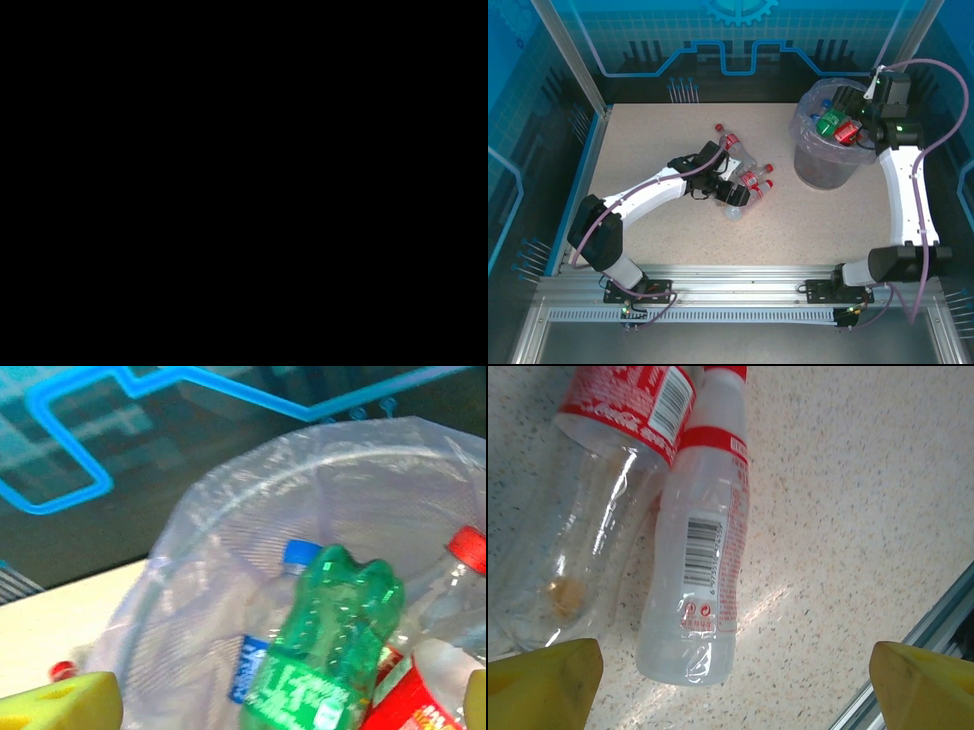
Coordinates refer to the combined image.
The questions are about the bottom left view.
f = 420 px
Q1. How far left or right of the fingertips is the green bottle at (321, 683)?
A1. 0.016 m to the right.

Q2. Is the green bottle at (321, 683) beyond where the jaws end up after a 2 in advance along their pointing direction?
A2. Yes.

